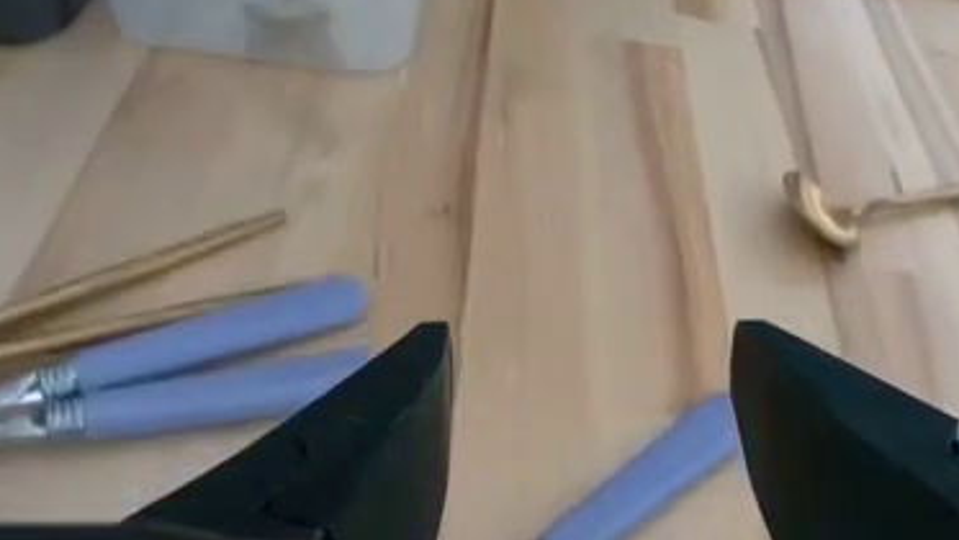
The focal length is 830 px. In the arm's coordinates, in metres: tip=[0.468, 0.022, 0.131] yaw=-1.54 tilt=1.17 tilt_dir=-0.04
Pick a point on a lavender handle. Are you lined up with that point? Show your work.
Lavender handle: pixel (271, 320)
Where the gripper would land if lowered vertically: below the picture
Error right in the picture ≈ -0.069 m
Error up in the picture ≈ 0.095 m
Picture right, in the arm's axes = (cos(yaw), sin(yaw)) = (cos(-1.54), sin(-1.54)) = (0.031, -1.000)
Picture up, in the arm's axes = (-sin(yaw), cos(yaw)) = (1.000, 0.031)
Move = error right × picture right + error up × picture up = -0.069 × (0.031, -1.000) + 0.095 × (1.000, 0.031) = (0.093, 0.072) m
Target = tip + move = (0.468, 0.022) + (0.093, 0.072) = (0.561, 0.094) m
Length of the move = √(0.093² + 0.072²) = 0.118 m
Lined up (within 0.02 m)? 0.118 ≥ 0.02, so no
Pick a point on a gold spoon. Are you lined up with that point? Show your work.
Gold spoon: pixel (831, 219)
Where the gripper would land if lowered vertically: below the picture
Error right in the picture ≈ 0.130 m
Error up in the picture ≈ 0.166 m
Picture right, in the arm's axes = (cos(yaw), sin(yaw)) = (cos(-1.54), sin(-1.54)) = (0.031, -1.000)
Picture up, in the arm's axes = (-sin(yaw), cos(yaw)) = (1.000, 0.031)
Move = error right × picture right + error up × picture up = 0.130 × (0.031, -1.000) + 0.166 × (1.000, 0.031) = (0.170, -0.125) m
Target = tip + move = (0.468, 0.022) + (0.170, -0.125) = (0.638, -0.103) m
Length of the move = √(0.170² + (-0.125)²) = 0.211 m
Lined up (within 0.02 m)? 0.211 ≥ 0.02, so no
